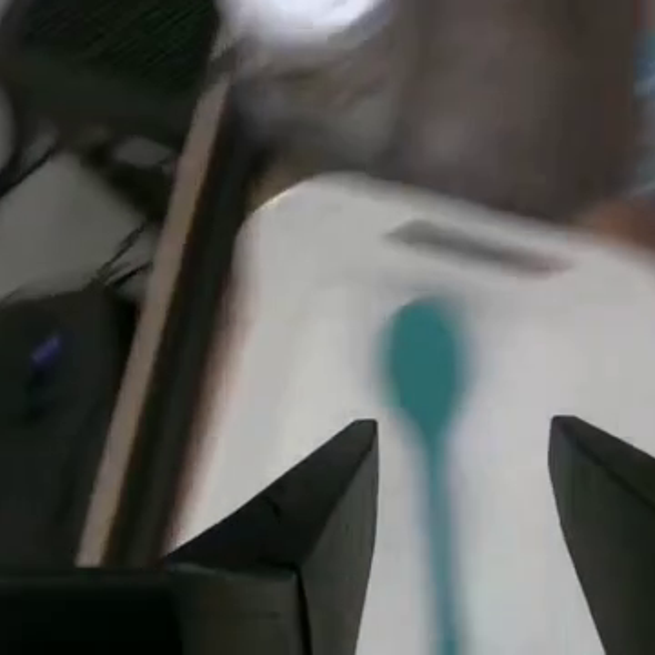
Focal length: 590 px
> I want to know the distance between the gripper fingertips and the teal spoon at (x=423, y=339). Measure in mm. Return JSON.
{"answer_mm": 140}
